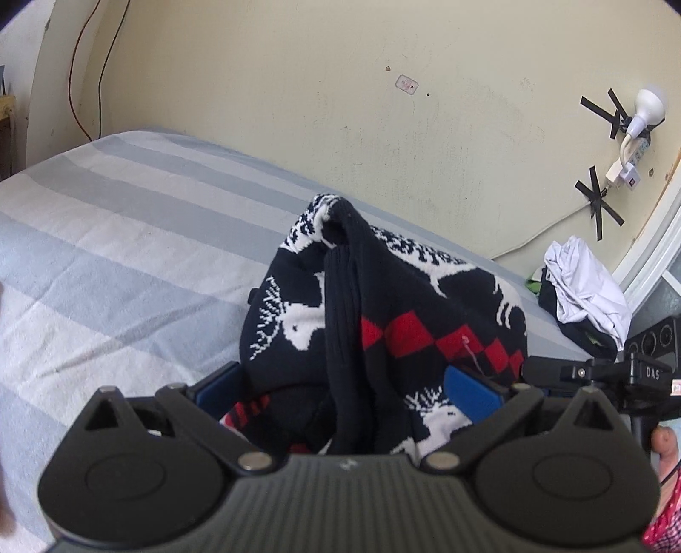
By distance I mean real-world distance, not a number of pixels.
Prompt: Estimate the distance that separates the point at column 588, row 400 and the point at column 209, row 135. No need to be exact.
Response: 62 cm

Prompt: Check whether the distance from the camera to the striped bed located at column 128, row 238 exceeds 10 cm. Write 1 for yes and 0 for no.
Response: 1

Prompt: How far is the point at column 584, row 93 from where the picture was taken? No need to be exact.
Response: 42 cm

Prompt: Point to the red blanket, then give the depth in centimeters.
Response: I don't see the red blanket anywhere in the frame.

